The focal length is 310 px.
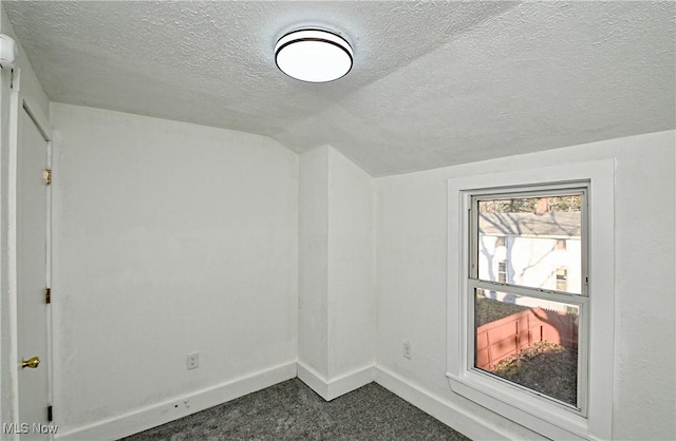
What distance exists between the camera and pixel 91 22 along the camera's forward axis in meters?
1.28

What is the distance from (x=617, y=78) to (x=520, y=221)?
0.97 metres

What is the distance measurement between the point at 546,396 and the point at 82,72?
3.26 m

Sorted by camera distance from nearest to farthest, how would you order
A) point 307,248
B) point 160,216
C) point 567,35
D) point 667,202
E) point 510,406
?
point 567,35, point 667,202, point 510,406, point 160,216, point 307,248

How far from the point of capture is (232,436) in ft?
7.20

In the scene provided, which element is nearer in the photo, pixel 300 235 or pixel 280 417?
pixel 280 417

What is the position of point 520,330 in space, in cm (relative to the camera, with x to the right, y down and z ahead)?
(123, 74, 211)

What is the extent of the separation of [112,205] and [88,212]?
0.14 meters

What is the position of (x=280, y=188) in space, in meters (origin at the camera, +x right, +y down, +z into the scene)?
(-0.55, -0.31, 2.96)

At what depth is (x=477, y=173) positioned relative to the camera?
2.20 meters

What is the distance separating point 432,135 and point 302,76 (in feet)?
3.29

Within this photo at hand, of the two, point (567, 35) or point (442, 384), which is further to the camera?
point (442, 384)

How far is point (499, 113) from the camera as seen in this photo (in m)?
1.73

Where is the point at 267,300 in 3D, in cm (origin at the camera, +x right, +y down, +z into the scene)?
(-65, 74, 289)

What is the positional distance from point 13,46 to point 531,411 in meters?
2.97

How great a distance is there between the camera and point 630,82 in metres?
1.34

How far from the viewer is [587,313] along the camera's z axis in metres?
1.78

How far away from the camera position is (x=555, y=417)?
1788mm

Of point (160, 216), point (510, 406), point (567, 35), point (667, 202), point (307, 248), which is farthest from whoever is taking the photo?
point (307, 248)

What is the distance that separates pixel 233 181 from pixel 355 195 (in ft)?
3.53

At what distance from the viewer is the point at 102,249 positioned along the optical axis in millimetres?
2174

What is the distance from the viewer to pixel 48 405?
194cm

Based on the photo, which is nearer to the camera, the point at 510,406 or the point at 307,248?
the point at 510,406
